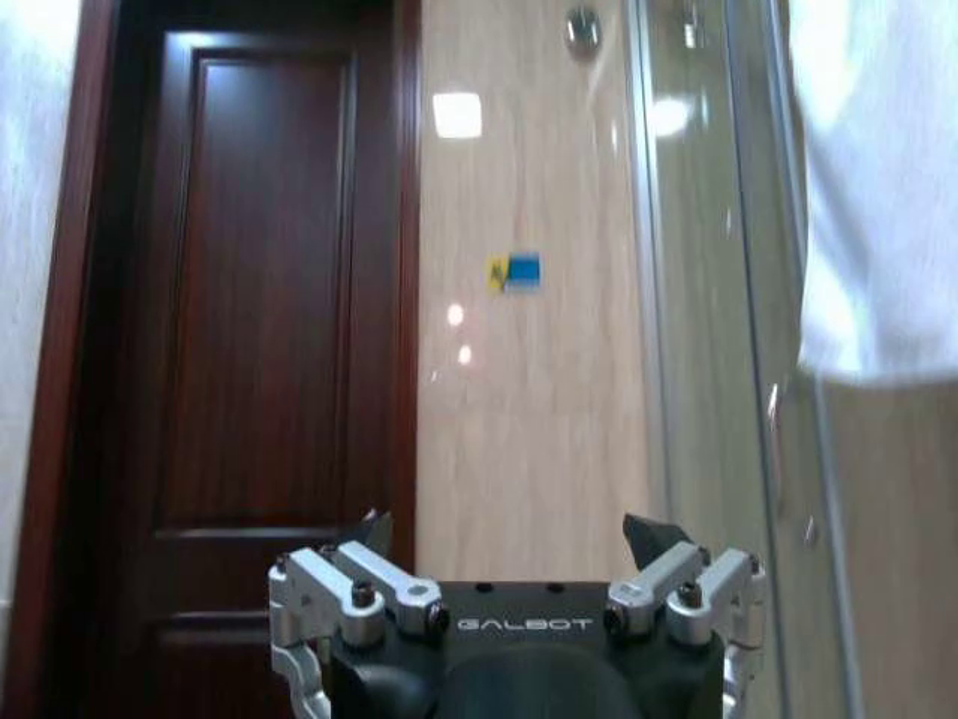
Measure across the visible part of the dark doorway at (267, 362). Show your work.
Real size ≈ 71.7 cm
Endpoints: (81, 347), (401, 374)
Size in pixels = √((401 − 81)² + (374 − 347)²) = 321 px
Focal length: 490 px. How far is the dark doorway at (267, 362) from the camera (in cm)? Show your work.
Depth = focal length × real size ÷ size in pixels = 490 × 71.7 ÷ 321 = 109.4 cm
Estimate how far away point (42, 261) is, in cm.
110.3
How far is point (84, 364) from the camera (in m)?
1.069
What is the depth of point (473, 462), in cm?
104.5
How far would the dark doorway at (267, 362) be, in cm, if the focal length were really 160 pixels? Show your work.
Depth = focal length × real size ÷ size in pixels = 160 × 71.7 ÷ 321 = 35.7 cm
